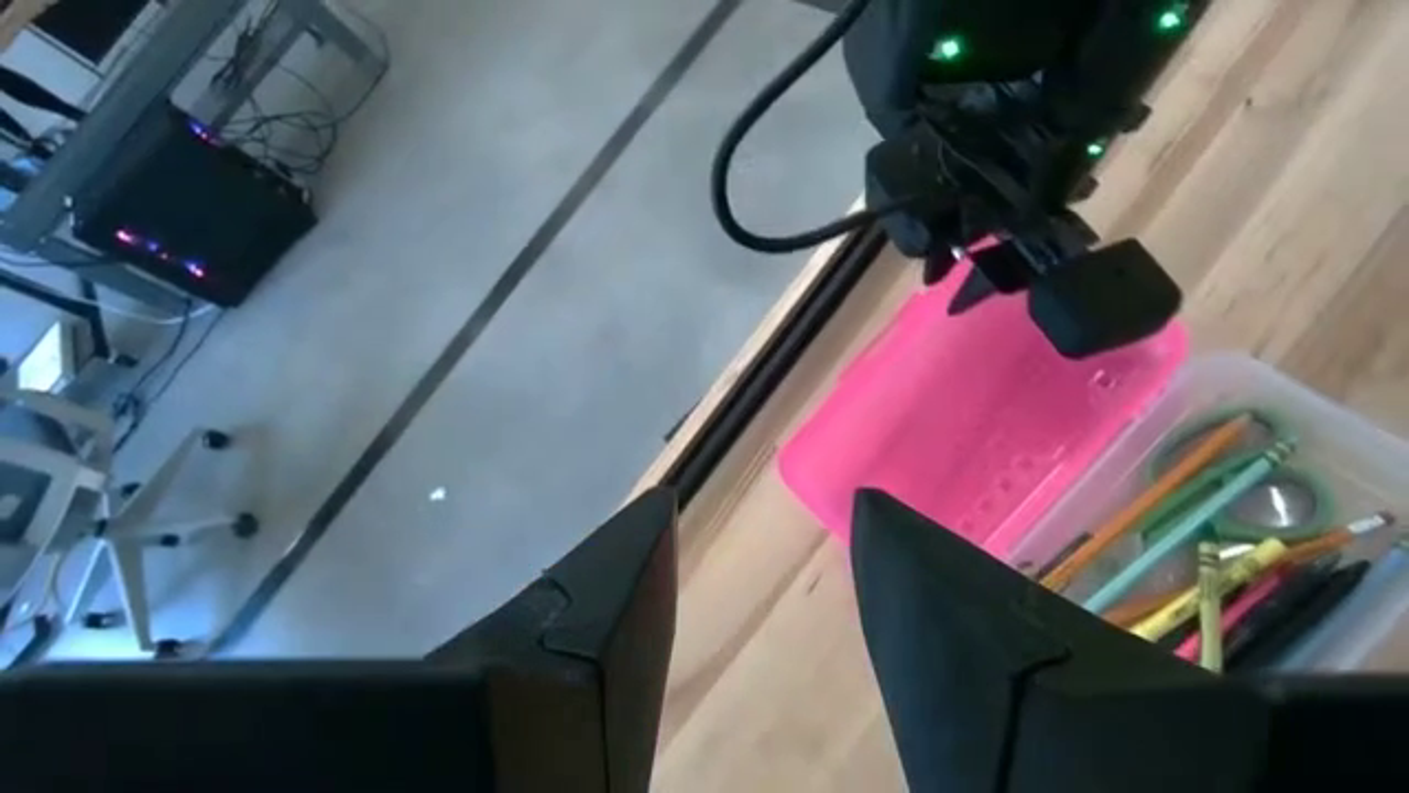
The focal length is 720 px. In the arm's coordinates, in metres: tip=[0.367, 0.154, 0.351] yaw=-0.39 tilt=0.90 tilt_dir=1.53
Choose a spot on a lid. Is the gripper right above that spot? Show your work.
Lid: at (989, 417)
Spot straight below the gripper: (982, 702)
Gap right in the picture ≈ 0.032 m
Gap up in the picture ≈ 0.164 m
Picture right, in the arm's axes = (cos(yaw), sin(yaw)) = (cos(-0.39), sin(-0.39)) = (0.925, -0.380)
Picture up, in the arm's axes = (-sin(yaw), cos(yaw)) = (0.380, 0.925)
Move = gap right · picture right + gap up · picture up = 0.032 · (0.925, -0.380) + 0.164 · (0.380, 0.925) = (0.092, 0.140) m
Goal = tip + move = (0.367, 0.154) + (0.092, 0.140) = (0.459, 0.294) m
Distance to move = √(0.092² + 0.140²) = 0.168 m
Lined up (within 0.02 m)? 0.168 ≥ 0.02, so no
